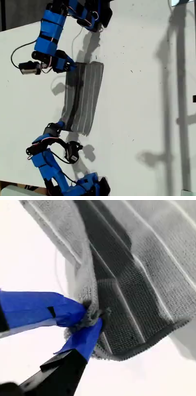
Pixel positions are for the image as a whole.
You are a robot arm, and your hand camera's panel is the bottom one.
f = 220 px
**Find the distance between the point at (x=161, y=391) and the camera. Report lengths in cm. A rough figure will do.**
Approximately 22 cm.

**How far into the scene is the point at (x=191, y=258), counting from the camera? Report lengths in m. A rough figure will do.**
Looks like 0.15 m.

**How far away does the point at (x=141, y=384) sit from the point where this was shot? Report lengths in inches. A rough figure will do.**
The depth is 9 in.

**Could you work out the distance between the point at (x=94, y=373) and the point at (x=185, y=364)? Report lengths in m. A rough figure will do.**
They're about 0.14 m apart.

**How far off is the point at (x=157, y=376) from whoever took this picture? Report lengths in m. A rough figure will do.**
Depth: 0.22 m.

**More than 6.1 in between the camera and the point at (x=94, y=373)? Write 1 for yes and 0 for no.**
1

